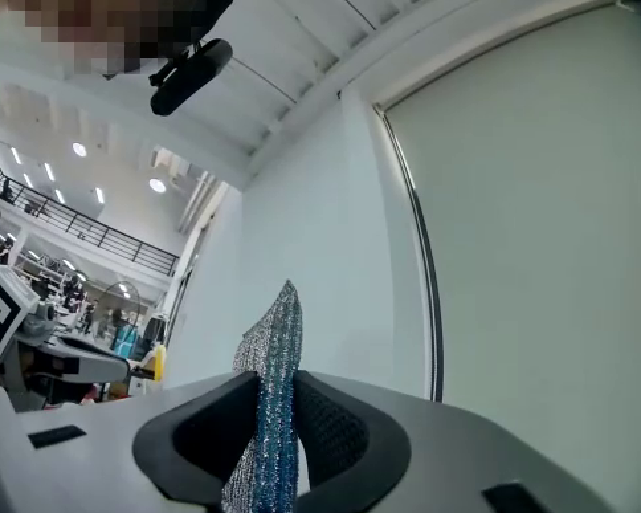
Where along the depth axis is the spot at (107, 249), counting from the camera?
It's about 366.1 cm away.

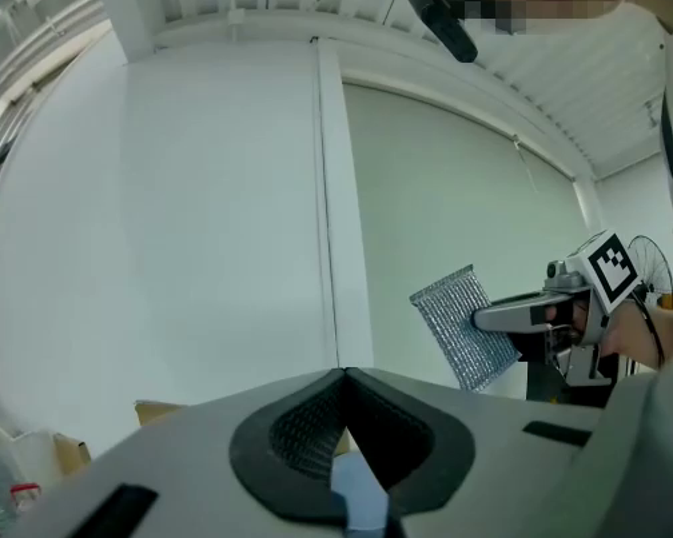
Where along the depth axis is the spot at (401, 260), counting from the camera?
It's about 85.6 cm away.

